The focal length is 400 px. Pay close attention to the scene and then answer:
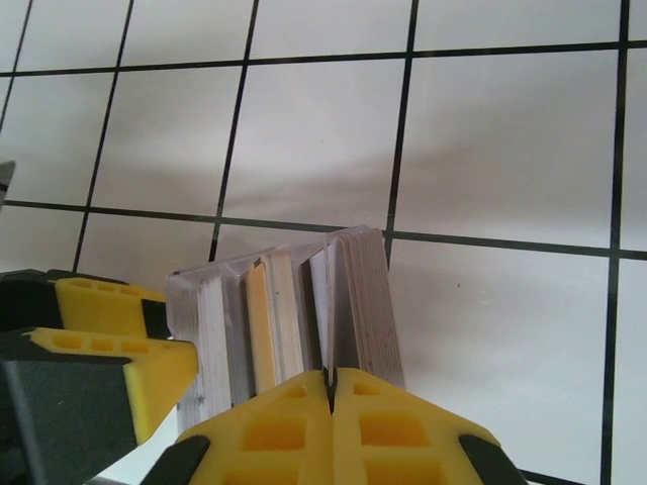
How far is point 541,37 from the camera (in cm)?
19.8

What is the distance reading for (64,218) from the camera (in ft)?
0.874

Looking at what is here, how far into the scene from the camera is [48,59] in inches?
11.63

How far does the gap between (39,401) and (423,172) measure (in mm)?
186

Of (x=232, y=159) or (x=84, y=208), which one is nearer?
(x=232, y=159)

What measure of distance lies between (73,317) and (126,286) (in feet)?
0.101

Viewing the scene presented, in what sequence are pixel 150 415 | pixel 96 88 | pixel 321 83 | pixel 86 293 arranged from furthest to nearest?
pixel 96 88 → pixel 321 83 → pixel 86 293 → pixel 150 415

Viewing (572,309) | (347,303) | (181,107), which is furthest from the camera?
(181,107)

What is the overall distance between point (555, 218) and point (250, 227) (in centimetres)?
15.5

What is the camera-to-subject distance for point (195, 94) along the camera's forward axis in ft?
0.827

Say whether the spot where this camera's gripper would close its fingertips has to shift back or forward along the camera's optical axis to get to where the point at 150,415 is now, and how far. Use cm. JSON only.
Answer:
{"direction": "forward", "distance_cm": 6.0}

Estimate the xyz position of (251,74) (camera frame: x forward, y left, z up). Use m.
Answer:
(0.243, 0.044, 0.105)

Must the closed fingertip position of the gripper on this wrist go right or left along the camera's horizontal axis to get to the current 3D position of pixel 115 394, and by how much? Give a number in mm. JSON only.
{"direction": "left", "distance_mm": 77}

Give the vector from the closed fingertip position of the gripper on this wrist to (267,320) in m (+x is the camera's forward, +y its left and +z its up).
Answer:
(0.059, 0.023, 0.006)

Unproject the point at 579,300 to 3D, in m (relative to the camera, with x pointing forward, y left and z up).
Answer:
(0.176, -0.114, -0.024)

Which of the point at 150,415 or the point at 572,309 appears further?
the point at 572,309

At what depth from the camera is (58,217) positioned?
268 mm

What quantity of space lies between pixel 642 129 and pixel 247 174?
0.647 feet

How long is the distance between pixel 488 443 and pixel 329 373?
0.035 m

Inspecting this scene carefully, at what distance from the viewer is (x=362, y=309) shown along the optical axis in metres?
0.122

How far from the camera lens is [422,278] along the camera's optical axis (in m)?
0.197

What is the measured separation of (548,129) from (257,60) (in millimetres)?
169

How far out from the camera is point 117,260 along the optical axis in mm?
249

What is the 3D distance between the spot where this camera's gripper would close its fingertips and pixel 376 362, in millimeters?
30

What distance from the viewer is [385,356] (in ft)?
0.398

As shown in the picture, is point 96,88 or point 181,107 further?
point 96,88

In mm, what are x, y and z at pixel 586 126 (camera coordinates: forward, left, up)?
(186, -124, 57)
